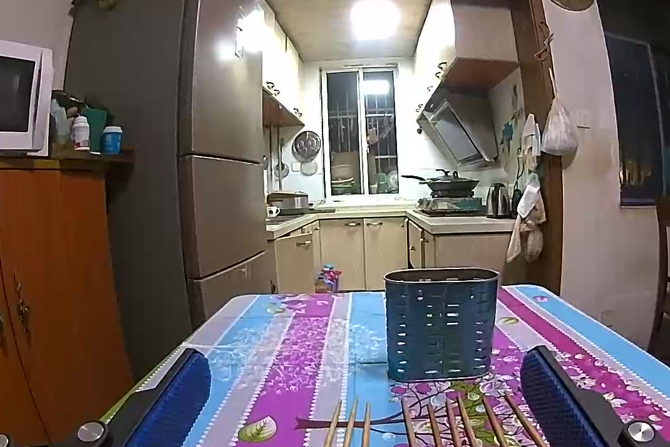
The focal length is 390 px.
Question: Suppose the image is cut in two down the middle and only the left piece is saved. Is the part of the fridge at (163, 57) in the saved piece?
Answer: yes

Question: Which thirds line would the fridge at (163, 57) have to cross the centre of the frame to reach: left or right?
Answer: right

Question: Starting from the centre of the picture, which direction leads away from the blue perforated utensil holder at (438, 312), right or left?
Answer: left

